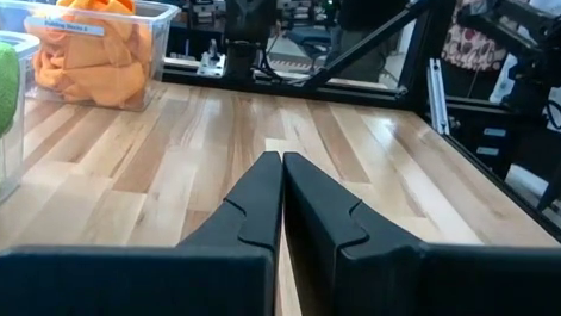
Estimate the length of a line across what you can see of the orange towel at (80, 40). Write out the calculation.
Real size ≈ 16.8 cm
Edge pixels: (34, 35), (153, 50)
Size in pixels = √((153 − 34)² + (50 − 35)²) = 120 px
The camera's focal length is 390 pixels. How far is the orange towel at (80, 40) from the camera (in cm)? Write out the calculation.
Distance = focal length × real size ÷ size in pixels = 390 × 16.8 ÷ 120 = 54.6 cm
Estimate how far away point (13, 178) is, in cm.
38.6
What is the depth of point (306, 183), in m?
0.083
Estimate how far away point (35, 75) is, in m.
0.591
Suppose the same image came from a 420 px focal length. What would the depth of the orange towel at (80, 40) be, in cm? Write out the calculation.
Distance = focal length × real size ÷ size in pixels = 420 × 16.8 ÷ 120 = 58.8 cm
